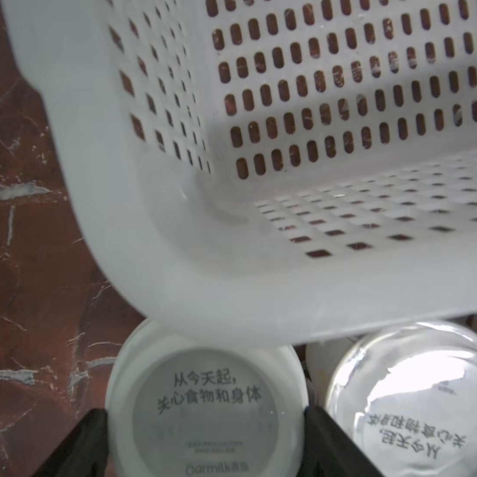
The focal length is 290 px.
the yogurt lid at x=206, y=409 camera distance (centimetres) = 9.3
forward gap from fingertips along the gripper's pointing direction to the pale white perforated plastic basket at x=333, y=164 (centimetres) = 9.7
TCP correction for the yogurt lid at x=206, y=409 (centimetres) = right 0.1; up 0.5
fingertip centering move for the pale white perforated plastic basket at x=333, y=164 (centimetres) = right 6.9; up 5.7
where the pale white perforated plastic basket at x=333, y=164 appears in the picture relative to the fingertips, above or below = above
